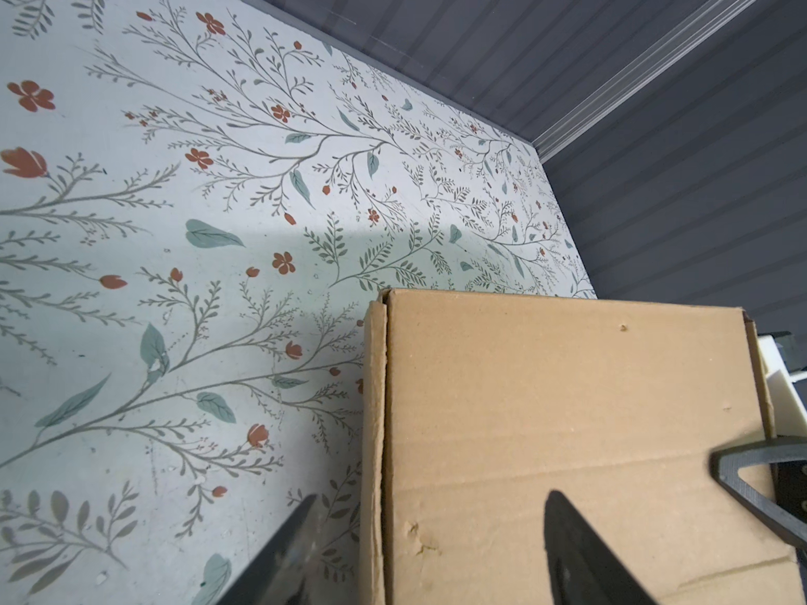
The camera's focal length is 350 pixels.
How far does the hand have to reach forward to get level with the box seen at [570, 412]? 92 mm.
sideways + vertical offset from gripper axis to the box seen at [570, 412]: 80 mm right; 48 mm down.
